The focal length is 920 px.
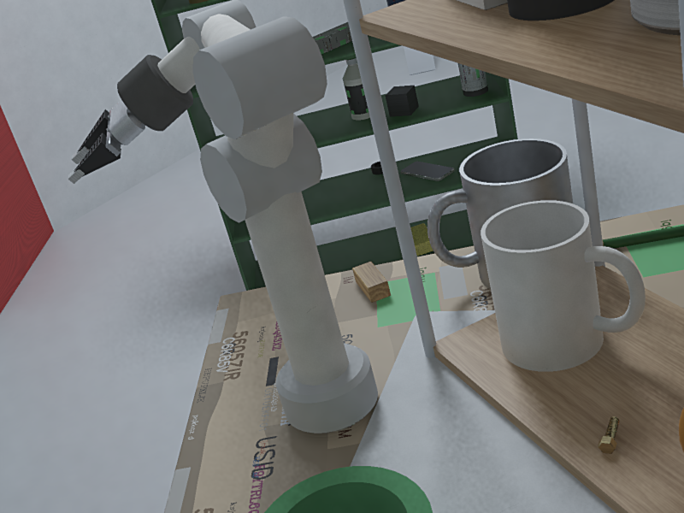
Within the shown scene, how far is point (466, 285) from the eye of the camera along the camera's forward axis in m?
0.789

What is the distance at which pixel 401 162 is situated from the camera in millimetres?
2585

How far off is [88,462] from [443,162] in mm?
1199

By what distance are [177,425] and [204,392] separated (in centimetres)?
140.8

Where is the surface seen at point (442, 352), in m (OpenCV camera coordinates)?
(0.076, 0.073, 0.695)

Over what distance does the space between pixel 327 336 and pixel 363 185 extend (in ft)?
6.187

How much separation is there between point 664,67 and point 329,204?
206.7cm

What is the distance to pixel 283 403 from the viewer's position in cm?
66.2

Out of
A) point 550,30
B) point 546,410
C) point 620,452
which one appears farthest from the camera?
point 546,410

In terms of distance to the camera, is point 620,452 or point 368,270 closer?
point 620,452

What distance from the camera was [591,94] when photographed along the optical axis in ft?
1.297

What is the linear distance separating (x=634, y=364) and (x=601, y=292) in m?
0.097

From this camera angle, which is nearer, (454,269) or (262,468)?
(262,468)

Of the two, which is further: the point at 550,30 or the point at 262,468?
the point at 262,468

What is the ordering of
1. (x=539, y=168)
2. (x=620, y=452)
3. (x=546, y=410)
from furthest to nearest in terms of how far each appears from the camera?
1. (x=539, y=168)
2. (x=546, y=410)
3. (x=620, y=452)

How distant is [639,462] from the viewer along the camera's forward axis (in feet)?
1.802

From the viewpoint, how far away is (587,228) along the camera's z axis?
61.3cm

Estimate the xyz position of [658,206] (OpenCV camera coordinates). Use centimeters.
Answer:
(84.5, -13.3, 245.6)

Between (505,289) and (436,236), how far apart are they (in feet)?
0.459

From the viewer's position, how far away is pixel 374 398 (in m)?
0.668

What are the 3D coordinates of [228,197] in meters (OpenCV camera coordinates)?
(-0.072, -0.038, 0.584)

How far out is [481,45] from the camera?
47.8 centimetres

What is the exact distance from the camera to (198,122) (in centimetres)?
230.1
